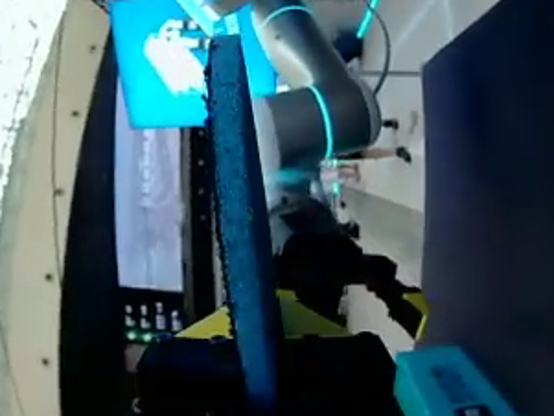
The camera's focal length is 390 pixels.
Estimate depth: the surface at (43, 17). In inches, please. Around 187.7 inches
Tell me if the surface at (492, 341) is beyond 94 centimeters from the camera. No
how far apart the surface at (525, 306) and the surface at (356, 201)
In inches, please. Around 246.3 inches
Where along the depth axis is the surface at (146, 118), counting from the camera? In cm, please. Around 160.4 centimeters
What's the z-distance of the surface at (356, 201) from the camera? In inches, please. Around 262.1 inches
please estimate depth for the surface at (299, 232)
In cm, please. Around 35.1 centimeters
